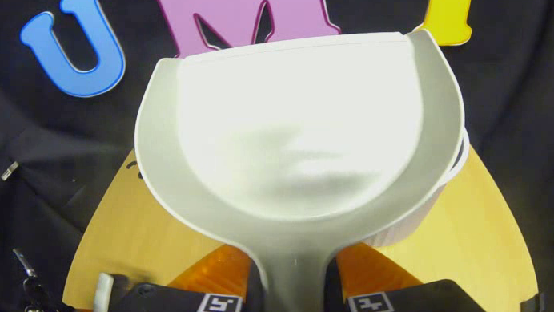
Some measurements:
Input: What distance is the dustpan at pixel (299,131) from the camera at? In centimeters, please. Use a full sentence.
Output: Relative to the camera, the dustpan at pixel (299,131) sits at a depth of 15.3 centimeters.
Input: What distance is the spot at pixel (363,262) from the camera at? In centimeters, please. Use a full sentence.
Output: Relative to the camera, the spot at pixel (363,262) sits at a depth of 9.6 centimeters.
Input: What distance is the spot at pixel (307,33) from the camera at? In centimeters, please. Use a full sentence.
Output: Relative to the camera, the spot at pixel (307,33) sits at a depth of 43.2 centimeters.
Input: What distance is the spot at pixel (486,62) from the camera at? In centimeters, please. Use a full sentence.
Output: Relative to the camera, the spot at pixel (486,62) sits at a depth of 42.8 centimeters.
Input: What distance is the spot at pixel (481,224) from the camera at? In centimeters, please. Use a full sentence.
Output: Relative to the camera, the spot at pixel (481,224) sits at a depth of 37.2 centimeters.
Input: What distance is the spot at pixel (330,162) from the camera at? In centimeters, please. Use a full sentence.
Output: Relative to the camera, the spot at pixel (330,162) sits at a depth of 14.5 centimeters.
